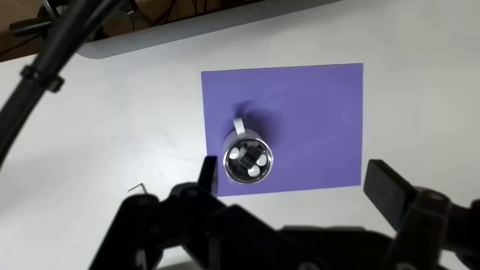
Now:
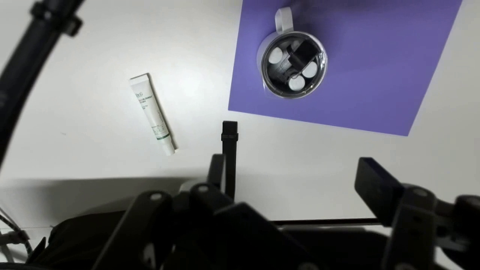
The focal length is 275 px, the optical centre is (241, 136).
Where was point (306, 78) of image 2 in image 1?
[260, 166]
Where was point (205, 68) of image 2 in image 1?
[185, 169]
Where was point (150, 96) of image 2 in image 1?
hidden
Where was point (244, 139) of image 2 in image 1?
hidden
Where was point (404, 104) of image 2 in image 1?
[348, 160]
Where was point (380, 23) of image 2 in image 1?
[309, 108]
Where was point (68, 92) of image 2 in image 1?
[79, 212]
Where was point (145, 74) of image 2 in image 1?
[139, 184]
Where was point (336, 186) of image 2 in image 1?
hidden
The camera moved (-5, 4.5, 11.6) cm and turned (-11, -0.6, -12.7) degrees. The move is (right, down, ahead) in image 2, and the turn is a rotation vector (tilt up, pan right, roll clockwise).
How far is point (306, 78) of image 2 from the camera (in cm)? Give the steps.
In image 1: (260, 166)
Lens distortion: small
Without the rotation = (260, 166) rotated by (11, 0.6, 12.7) degrees = (262, 117)
Shift in x = 262 - 306 = -44 px
Pixels from centre = 262 - 241 = 21 px
Depth = (focal length * move right - pixels from centre * move ahead) / shift = (275 * (-5) - 21 * 11.6) / (-44) = (-1375 - 243.6) / (-44) = -1618.6 / (-44) = 36.8 cm
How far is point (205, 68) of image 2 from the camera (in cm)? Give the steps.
In image 1: (185, 169)
Lens distortion: small
Without the rotation = (185, 169) rotated by (11, 0.6, 12.7) degrees = (188, 104)
Shift in y = 104 - 68 = 36 px
Pixels from centre = 104 - 136 = -32 px
Depth = (focal length * move down - pixels from centre * move ahead) / shift = (275 * 4.5 - (-32) * 11.6) / 36 = (1237.5 - (-371.2)) / 36 = 1608.7 / 36 = 44.7 cm
